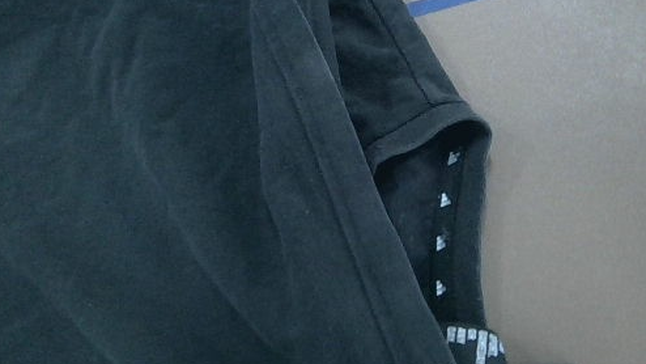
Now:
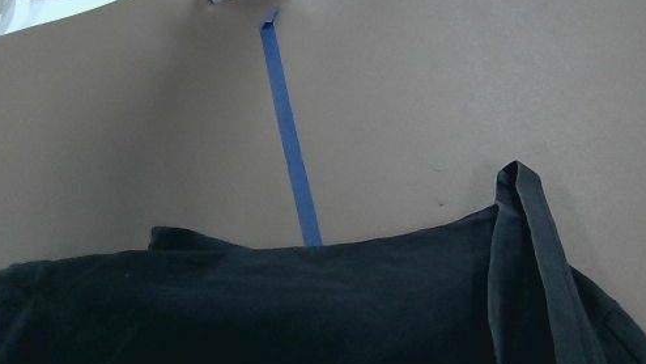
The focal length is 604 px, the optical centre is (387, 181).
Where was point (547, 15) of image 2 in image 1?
out of view
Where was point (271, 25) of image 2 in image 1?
out of view
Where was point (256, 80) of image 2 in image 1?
out of view
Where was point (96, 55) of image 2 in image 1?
out of view
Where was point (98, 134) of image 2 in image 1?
out of view
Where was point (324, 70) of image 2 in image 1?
out of view
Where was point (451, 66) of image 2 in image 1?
out of view
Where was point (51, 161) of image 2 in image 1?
out of view
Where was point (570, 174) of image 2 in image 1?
out of view
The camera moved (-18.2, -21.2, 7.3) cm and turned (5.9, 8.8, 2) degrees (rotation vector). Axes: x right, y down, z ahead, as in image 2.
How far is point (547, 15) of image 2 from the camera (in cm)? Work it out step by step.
Match in image 1: out of view, so can't triangulate
Estimated depth ~ 38.3 cm
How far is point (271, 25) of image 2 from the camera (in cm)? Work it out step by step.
Match in image 1: out of view, so can't triangulate
Estimated depth ~ 40.1 cm
